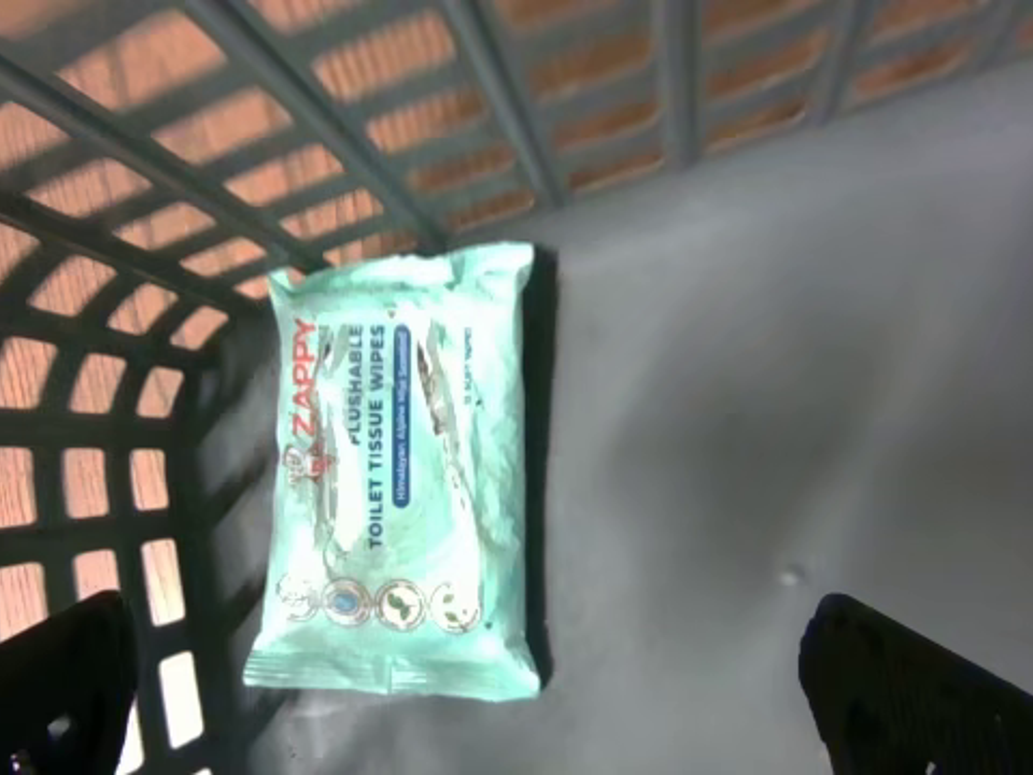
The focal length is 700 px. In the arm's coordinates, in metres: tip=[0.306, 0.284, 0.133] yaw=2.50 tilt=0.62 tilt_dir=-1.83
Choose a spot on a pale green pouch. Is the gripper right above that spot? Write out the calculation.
Pale green pouch: at (397, 603)
Where the gripper would land: (565, 547)
Offset right in the picture ≈ -0.044 m
Offset up in the picture ≈ -0.015 m
Picture right, in the arm's axes = (cos(yaw), sin(yaw)) = (cos(2.50), sin(2.50)) = (-0.801, 0.598)
Picture up, in the arm's axes = (-sin(yaw), cos(yaw)) = (-0.598, -0.801)
Move = offset right × picture right + offset up × picture up = -0.044 × (-0.801, 0.598) + (-0.015) × (-0.598, -0.801) = (0.044, -0.014) m
Goal = tip + move = (0.306, 0.284) + (0.044, -0.014) = (0.350, 0.270) m
Distance to move = √(0.044² + (-0.014)²) = 0.046 m
Lined up (within 0.02 m)? 0.046 ≥ 0.02, so no
